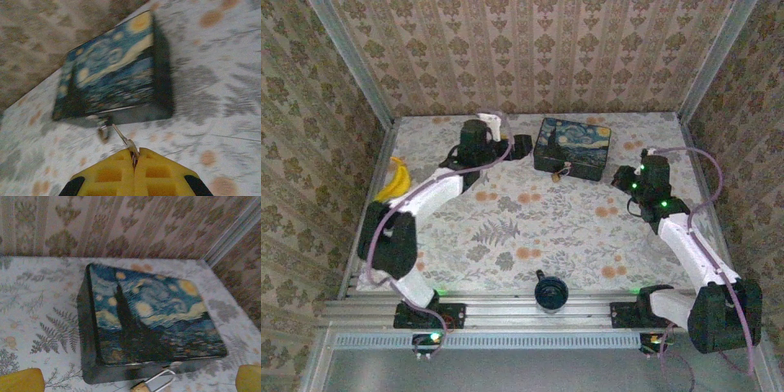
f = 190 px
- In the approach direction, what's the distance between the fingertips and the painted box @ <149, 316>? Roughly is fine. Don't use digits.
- Eight inches.
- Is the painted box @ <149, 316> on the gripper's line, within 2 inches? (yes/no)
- No.
